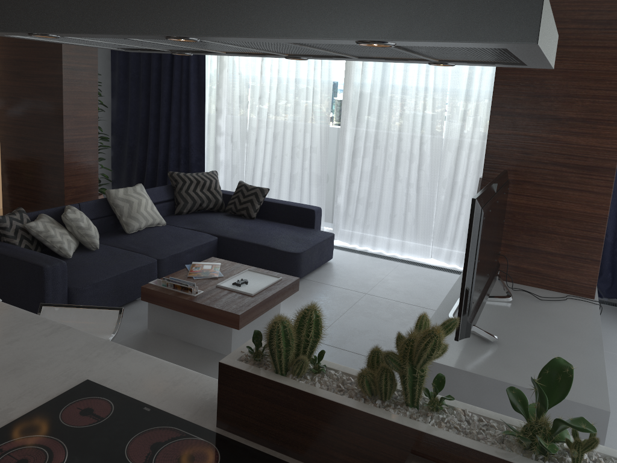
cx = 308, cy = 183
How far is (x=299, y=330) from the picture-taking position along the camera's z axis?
1.48 metres

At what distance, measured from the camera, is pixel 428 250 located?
567 cm

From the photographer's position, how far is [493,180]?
3.02 m

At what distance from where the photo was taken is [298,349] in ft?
4.89

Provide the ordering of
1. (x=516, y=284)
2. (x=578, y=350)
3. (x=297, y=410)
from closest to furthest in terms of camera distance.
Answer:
(x=297, y=410) → (x=578, y=350) → (x=516, y=284)

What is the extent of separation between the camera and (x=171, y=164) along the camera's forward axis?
702 cm

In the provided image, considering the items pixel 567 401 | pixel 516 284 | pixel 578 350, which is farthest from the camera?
pixel 516 284

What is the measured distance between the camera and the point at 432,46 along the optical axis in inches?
27.2

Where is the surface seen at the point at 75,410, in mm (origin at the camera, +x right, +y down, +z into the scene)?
(-682, 664, 1559)

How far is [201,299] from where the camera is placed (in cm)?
346

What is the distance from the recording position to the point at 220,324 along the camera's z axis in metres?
3.34

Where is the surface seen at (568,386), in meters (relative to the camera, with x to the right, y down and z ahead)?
(0.58, 0.45, 1.20)

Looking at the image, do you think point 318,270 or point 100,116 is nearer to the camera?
point 318,270

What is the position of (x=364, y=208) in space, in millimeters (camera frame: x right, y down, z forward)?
(624, 272, 5957)

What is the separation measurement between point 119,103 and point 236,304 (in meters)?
4.81

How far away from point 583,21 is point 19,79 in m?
5.42

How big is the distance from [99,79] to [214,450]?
6.63 meters

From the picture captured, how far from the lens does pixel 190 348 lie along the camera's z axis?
11.5 ft

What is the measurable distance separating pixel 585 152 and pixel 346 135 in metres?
2.88

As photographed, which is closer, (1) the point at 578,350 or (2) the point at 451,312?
(1) the point at 578,350

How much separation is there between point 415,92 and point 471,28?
16.5ft

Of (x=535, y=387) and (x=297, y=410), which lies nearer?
(x=535, y=387)

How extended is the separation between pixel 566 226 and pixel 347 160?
284 centimetres
